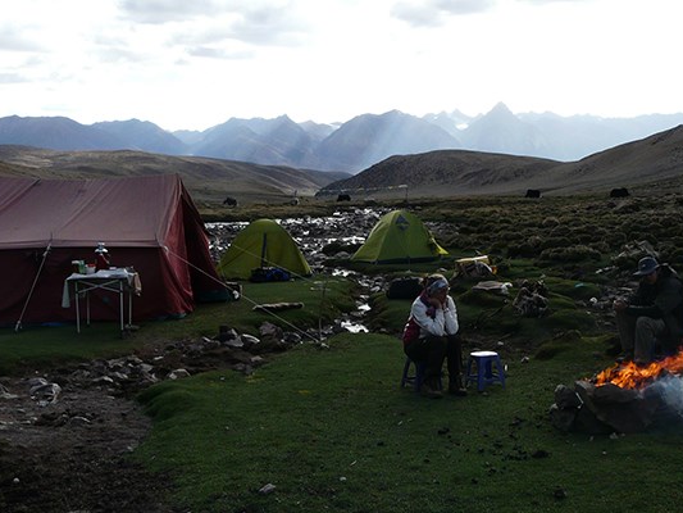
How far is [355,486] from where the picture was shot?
7.81 meters

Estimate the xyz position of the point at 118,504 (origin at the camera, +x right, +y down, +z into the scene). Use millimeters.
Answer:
(-2441, 2735, 7998)

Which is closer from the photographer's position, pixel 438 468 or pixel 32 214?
pixel 438 468

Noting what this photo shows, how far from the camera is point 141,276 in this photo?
17.8 metres

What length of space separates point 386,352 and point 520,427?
17.9 ft

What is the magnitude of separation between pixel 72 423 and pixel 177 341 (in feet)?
17.6

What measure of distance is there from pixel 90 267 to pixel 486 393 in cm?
1006

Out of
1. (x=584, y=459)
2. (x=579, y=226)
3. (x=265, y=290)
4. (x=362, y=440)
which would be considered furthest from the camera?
(x=579, y=226)

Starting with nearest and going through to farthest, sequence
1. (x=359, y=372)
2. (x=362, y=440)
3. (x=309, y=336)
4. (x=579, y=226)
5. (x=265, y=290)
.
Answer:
(x=362, y=440) < (x=359, y=372) < (x=309, y=336) < (x=265, y=290) < (x=579, y=226)

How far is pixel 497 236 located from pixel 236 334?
878 inches

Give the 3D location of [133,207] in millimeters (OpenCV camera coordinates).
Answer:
(-5436, -1301, 19096)

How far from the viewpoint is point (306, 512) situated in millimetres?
7296

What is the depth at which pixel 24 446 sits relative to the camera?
976 cm

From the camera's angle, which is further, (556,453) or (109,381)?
(109,381)

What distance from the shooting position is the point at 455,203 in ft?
259

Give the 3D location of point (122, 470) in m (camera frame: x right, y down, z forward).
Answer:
(-2.70, 2.65, 9.00)

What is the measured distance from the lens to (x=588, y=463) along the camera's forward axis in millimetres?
7726

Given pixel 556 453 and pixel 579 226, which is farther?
pixel 579 226

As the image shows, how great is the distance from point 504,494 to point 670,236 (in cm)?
2439

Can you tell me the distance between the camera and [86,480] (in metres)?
8.76

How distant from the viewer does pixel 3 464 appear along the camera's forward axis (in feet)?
29.9

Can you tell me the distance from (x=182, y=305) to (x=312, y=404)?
869cm

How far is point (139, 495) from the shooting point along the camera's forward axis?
321 inches
